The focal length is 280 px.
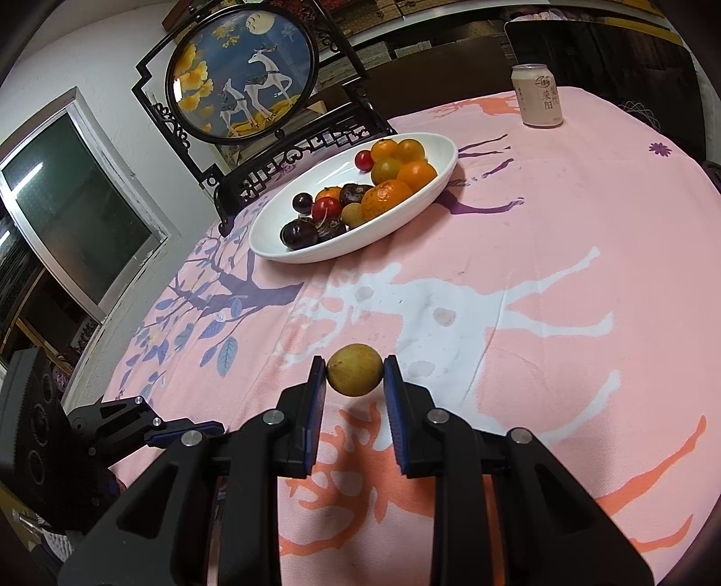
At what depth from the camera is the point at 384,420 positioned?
5.30 inches

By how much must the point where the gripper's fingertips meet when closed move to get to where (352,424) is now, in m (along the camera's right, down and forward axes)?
(-0.004, 0.035, 0.012)

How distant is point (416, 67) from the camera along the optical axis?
0.81 meters

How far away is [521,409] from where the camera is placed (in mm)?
105

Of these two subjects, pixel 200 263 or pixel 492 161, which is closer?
pixel 492 161

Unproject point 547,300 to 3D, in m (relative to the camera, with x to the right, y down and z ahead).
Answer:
(0.110, 0.004, 0.133)

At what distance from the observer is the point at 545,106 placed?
0.24 m

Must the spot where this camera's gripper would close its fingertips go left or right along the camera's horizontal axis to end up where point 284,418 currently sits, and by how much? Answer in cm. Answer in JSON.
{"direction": "left", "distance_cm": 2.4}

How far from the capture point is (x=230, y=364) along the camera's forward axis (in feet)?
0.74

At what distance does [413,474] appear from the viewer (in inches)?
2.57

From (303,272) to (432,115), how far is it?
17.12 inches

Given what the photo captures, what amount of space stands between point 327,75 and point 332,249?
124.4 cm

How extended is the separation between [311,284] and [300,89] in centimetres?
41.3

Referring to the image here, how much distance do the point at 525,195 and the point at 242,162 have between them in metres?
1.57

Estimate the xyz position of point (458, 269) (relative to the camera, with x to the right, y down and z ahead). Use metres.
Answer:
(0.070, -0.017, 0.183)

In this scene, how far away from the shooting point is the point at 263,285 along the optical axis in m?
0.29

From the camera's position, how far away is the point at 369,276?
0.718 feet

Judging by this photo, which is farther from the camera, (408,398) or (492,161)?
(492,161)

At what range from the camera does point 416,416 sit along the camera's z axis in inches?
3.26

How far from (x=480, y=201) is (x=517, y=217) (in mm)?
44

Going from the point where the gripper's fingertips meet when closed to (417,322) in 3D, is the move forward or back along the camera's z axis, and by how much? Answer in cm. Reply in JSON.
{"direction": "forward", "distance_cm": 4.1}

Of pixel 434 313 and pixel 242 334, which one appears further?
pixel 242 334

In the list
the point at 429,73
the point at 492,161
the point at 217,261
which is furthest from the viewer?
the point at 429,73

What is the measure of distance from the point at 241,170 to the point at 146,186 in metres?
0.99

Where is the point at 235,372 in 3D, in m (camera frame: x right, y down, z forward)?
(-0.104, 0.067, 0.215)

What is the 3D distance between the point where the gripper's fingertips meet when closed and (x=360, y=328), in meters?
0.06

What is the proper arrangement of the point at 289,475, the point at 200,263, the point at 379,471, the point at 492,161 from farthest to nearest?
the point at 200,263, the point at 492,161, the point at 379,471, the point at 289,475
